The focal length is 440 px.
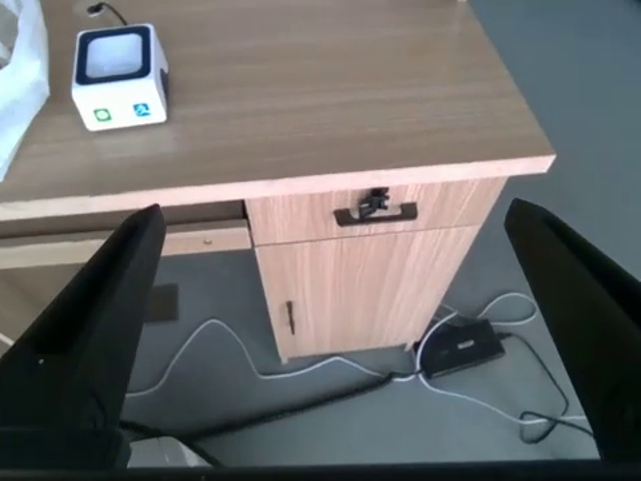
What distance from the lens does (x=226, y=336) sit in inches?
40.25

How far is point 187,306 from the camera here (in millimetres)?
1050

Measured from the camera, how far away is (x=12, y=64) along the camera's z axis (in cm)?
44.6

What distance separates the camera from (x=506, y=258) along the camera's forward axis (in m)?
1.249

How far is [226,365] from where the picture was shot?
3.242 ft

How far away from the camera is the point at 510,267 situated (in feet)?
4.061

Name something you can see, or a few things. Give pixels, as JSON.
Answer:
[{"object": "black handle", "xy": [407, 213]}, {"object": "grey floor", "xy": [407, 430]}]
